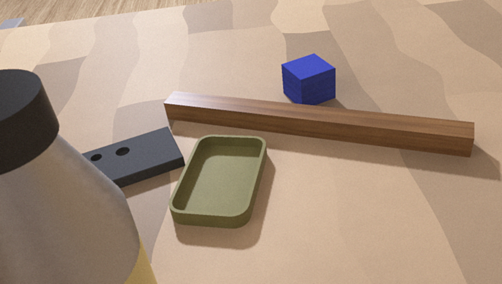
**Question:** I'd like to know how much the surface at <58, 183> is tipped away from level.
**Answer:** 69°

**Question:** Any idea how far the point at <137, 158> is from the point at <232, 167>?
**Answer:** 6.6 centimeters

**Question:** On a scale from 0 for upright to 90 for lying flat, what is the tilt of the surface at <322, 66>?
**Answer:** 90°

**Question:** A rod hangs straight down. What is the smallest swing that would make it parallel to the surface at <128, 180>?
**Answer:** 0°

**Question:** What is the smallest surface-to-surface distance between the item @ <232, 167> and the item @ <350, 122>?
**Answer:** 1.9 centimeters

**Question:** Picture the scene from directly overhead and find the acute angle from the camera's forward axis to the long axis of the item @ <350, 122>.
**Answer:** 65°

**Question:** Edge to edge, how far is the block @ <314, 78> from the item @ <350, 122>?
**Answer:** 1.4 centimeters

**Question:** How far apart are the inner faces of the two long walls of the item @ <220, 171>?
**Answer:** 4.5 centimeters

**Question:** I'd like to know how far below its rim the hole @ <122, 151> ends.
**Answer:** 0.4 centimeters

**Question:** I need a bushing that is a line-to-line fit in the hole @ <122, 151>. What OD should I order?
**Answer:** 1.0 centimeters

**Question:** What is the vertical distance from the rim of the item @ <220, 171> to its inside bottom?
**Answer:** 0.8 centimeters

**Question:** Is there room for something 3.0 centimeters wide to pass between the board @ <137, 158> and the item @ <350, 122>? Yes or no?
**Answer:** no

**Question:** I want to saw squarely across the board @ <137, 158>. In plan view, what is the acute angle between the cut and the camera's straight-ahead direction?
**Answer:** 23°

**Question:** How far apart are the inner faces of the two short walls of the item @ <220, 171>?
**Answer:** 7.1 centimeters

